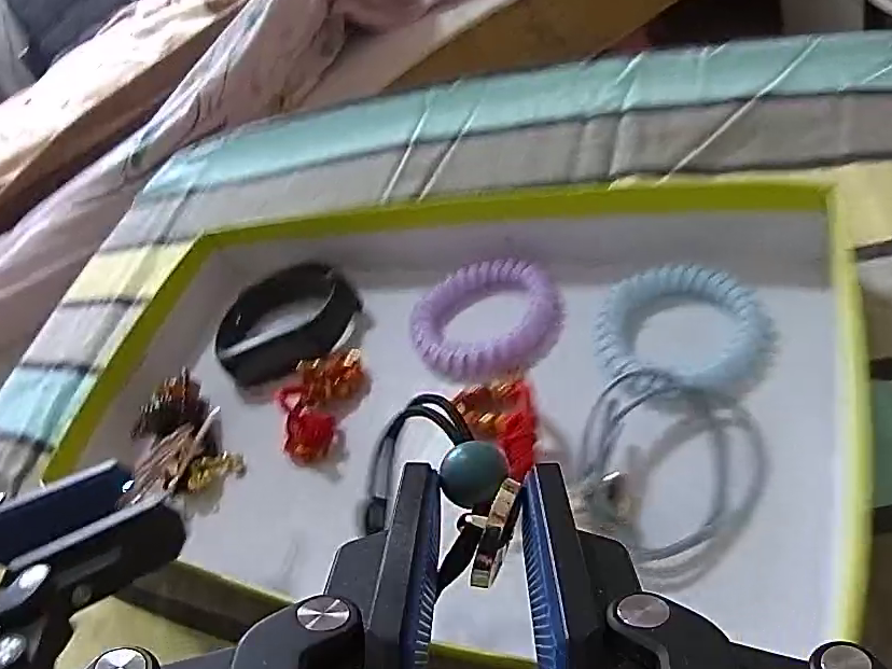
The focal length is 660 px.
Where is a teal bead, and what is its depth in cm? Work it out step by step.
Position in the image: (476, 469)
Opposite edges: (454, 503), (489, 442)
Size in pixels = √((489 − 454)² + (503 − 442)²) = 70 px
Physical size ≈ 1.3 cm
Distance = focal length × physical size / size in pixels = 660 × 1.3 / 70 = 12.3 cm
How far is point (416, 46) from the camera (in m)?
0.801
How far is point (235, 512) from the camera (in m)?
0.219
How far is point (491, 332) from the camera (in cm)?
23.5
